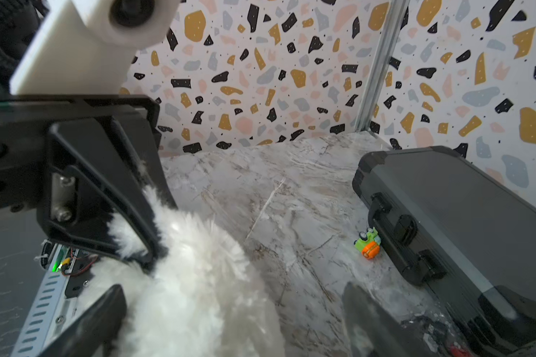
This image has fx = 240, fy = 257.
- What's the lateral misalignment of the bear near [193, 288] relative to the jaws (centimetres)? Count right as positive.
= -1.3
